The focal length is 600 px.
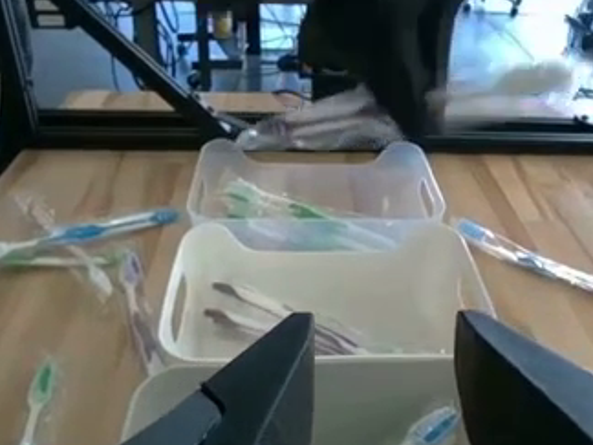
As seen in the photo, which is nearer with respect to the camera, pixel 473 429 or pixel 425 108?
pixel 473 429

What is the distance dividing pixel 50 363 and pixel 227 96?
510 millimetres

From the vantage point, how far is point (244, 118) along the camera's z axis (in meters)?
0.755

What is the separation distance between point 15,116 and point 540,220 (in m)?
0.577

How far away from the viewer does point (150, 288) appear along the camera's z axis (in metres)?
0.492

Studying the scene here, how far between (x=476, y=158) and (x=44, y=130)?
505mm

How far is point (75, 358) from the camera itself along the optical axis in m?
0.429

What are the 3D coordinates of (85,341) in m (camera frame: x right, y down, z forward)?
(-0.152, 0.086, 0.443)

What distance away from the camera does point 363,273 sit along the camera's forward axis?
0.444 meters

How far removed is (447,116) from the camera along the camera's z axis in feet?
0.945

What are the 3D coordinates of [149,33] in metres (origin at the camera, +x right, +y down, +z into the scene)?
(-0.403, -0.520, 1.703)

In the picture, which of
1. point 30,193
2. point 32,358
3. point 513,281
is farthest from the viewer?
point 30,193

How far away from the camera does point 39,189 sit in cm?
62.9

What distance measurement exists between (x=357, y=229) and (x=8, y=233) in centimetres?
32.7

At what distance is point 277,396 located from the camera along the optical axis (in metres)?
0.072

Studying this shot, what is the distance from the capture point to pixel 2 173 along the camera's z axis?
0.659 meters

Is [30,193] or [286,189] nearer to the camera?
[286,189]

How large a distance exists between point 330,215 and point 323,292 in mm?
87

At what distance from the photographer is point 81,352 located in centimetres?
43.4

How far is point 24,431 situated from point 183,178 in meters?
0.329

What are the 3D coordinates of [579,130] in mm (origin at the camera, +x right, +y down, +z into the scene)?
(361, -117, 741)

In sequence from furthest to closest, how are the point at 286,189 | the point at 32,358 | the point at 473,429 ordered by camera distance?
the point at 286,189
the point at 32,358
the point at 473,429

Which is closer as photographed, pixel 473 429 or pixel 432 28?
pixel 473 429
